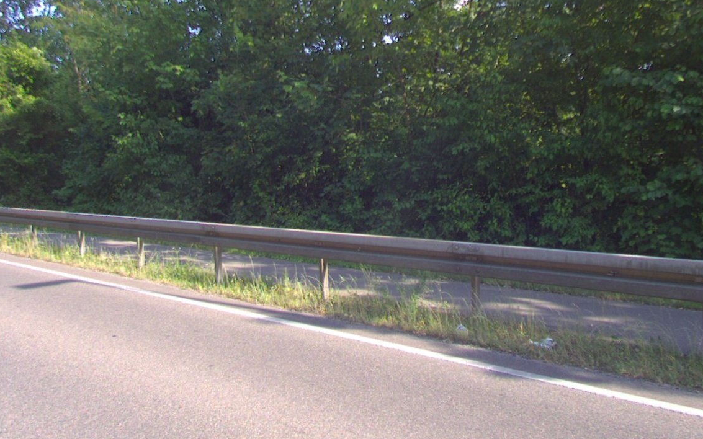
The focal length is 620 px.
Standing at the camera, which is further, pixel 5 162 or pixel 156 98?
pixel 5 162

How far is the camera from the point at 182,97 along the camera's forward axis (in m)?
17.3

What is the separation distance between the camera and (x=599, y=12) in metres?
8.02

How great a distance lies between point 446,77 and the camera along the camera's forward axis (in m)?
11.1

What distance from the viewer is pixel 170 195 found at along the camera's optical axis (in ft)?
49.5

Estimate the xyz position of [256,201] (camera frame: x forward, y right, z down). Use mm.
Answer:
(14800, -2279, -418)

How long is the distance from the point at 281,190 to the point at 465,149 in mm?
4571

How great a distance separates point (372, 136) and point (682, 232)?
522 cm

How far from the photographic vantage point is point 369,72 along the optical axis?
38.5ft

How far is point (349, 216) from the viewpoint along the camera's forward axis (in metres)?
12.4

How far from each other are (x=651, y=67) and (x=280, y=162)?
7459 mm

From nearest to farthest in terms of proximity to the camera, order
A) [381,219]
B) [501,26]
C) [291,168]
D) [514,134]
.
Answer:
1. [514,134]
2. [381,219]
3. [501,26]
4. [291,168]

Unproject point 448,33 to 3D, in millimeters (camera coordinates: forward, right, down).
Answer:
(12488, 1988, -3723)

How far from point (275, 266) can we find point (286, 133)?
115 inches

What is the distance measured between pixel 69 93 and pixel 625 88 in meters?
18.0

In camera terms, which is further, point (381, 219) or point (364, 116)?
point (364, 116)

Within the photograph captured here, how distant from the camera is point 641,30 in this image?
25.4ft

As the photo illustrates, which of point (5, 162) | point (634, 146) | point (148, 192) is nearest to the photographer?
point (634, 146)

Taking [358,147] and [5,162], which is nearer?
[358,147]

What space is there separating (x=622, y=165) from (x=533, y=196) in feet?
4.60

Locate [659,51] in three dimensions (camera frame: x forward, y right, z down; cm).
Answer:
(801, 400, -213)

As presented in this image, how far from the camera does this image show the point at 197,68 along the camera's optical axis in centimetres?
1691

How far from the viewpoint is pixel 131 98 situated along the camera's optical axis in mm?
14662
